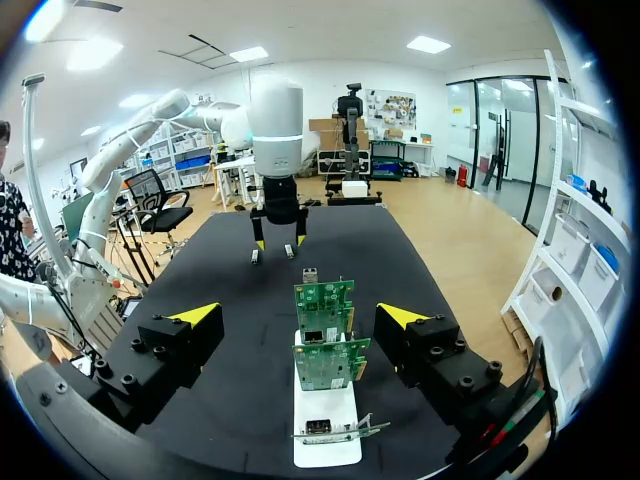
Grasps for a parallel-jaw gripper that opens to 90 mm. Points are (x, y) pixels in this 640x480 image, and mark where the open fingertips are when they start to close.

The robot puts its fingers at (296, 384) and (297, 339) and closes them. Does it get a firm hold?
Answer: Yes

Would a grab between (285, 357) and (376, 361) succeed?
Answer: Yes

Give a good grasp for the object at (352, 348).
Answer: [[282, 360], [377, 354]]

